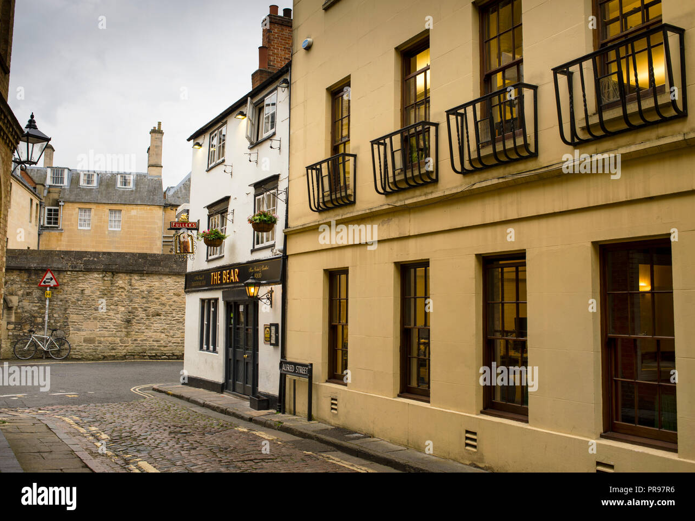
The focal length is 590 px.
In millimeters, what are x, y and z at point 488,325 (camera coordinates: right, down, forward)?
(1953, 906, 8225)

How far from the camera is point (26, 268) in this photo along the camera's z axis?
25.5m

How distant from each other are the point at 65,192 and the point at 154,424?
39999mm

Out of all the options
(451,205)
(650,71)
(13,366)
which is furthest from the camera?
(13,366)

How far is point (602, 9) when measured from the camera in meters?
6.86

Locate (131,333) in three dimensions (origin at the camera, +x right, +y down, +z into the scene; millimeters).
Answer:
(-9852, 3330, 27072)

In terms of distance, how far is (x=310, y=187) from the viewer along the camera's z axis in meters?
12.2

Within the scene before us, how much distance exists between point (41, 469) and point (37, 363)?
18.3m

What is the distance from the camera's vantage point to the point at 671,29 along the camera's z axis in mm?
5728

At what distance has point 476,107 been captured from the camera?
8.33 m

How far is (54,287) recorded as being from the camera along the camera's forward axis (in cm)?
2554

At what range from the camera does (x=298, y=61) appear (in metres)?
13.1

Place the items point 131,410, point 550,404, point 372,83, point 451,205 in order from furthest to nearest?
point 131,410 > point 372,83 > point 451,205 > point 550,404

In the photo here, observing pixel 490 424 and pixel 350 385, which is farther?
pixel 350 385

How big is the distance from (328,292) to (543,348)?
17.9ft

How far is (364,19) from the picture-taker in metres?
10.9

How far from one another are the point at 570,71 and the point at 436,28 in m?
2.88

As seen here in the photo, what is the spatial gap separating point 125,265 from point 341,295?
18.4 m

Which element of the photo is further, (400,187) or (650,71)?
(400,187)

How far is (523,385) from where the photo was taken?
7721 millimetres

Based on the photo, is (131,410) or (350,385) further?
(131,410)

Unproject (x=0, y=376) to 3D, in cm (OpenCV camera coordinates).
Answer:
(-1173, 393, 2009)
